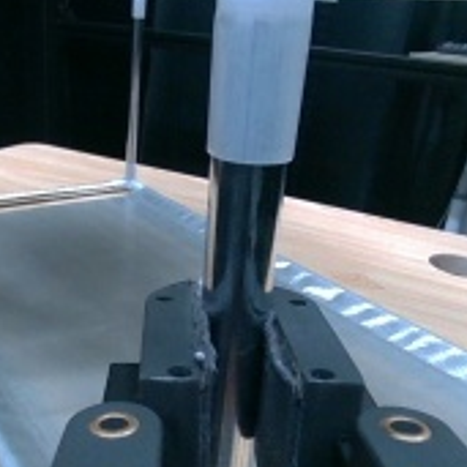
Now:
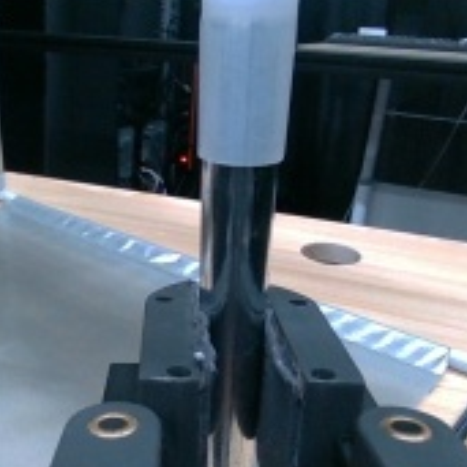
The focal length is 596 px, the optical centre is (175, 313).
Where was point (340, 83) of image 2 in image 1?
[442, 93]
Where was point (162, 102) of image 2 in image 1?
hidden
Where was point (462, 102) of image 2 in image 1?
out of view
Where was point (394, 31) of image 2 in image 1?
out of view
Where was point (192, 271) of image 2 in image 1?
[323, 271]
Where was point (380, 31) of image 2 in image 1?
out of view
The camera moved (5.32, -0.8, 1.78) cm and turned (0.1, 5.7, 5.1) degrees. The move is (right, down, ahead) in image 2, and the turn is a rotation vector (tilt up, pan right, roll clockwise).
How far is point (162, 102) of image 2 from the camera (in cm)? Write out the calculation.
Same point in image 1: hidden, so can't triangulate
Estimated depth ≈ 203.9 cm
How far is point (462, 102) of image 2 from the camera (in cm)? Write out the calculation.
Same point in image 1: out of view, so can't triangulate
Estimated depth ≈ 163.3 cm
